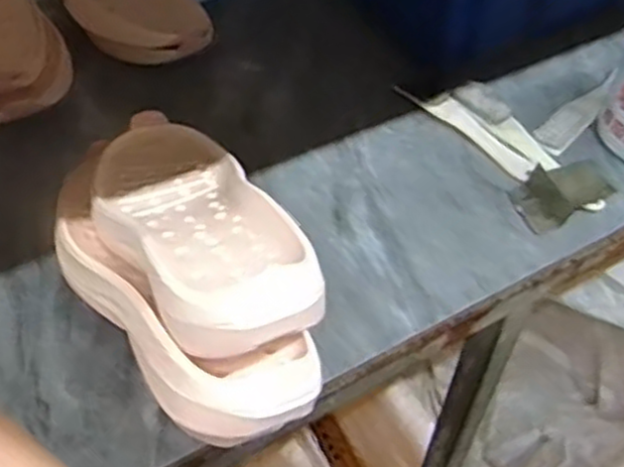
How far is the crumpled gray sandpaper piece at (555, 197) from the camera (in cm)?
58.9
